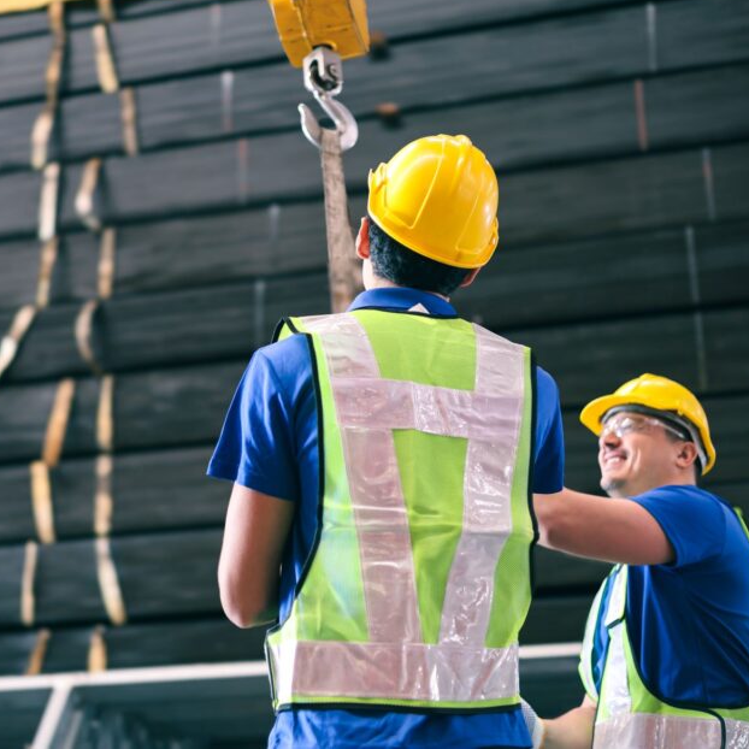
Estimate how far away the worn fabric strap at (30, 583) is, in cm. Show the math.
Edge pixels: (31, 541), (26, 626)
True size ≈ 38.7 cm
Size in the image = √((31 − 26)² + (626 − 541)²) = 85 px
Focal length ≈ 1290 px
Depth = focal length × true size / size in the image = 1290 × 38.7 / 85 = 587.3 cm
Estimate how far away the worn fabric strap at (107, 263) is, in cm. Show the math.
Edge pixels: (108, 227), (105, 299)
True size ≈ 35.8 cm
Size in the image = √((108 − 105)² + (299 − 227)²) = 72 px
Depth = focal length × true size / size in the image = 1290 × 35.8 / 72 = 641.4 cm
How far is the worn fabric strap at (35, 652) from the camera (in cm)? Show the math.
Edge pixels: (46, 629), (31, 675)
True size ≈ 22.1 cm
Size in the image = √((46 − 31)² + (675 − 629)²) = 48 px
Depth = focal length × true size / size in the image = 1290 × 22.1 / 48 = 593.9 cm
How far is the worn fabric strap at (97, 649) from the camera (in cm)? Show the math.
Edge pixels: (97, 626), (97, 672)
True size ≈ 20.6 cm
Size in the image = 672 − 626 = 46 px
Depth = focal length × true size / size in the image = 1290 × 20.6 / 46 = 577.7 cm
